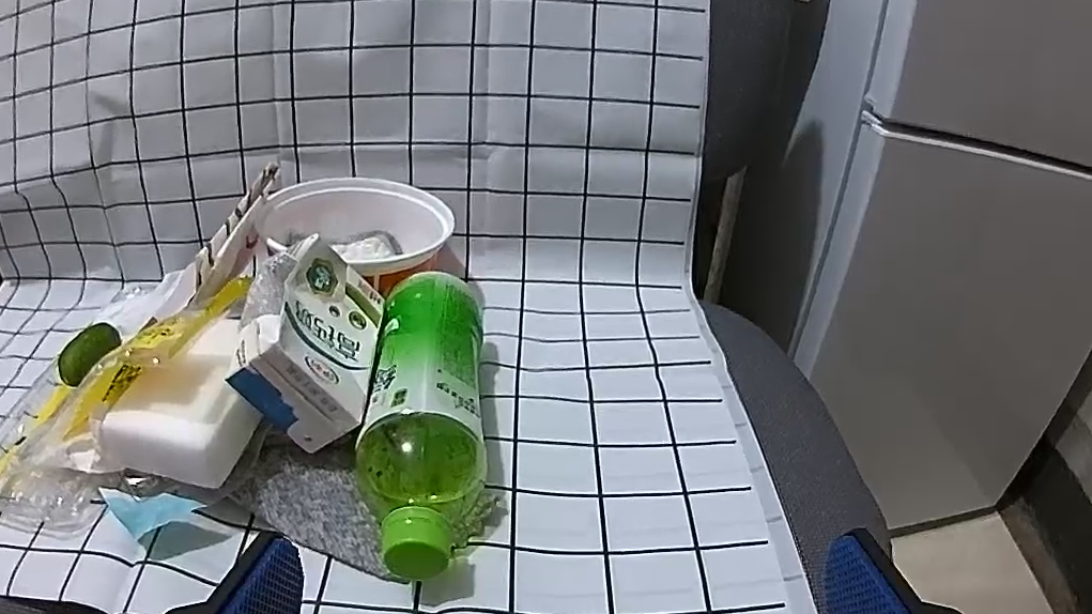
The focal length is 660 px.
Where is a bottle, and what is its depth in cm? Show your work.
Pixel: (419, 446)
Edges: (363, 426), (481, 426)
Size in the image = 481 − 363 = 118 px
Real size ≈ 5.8 cm
Distance = focal length × real size ÷ size in the image = 660 × 5.8 ÷ 118 = 32.4 cm
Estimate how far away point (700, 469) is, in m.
0.374
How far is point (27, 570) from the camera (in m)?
0.256
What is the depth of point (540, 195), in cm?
52.1
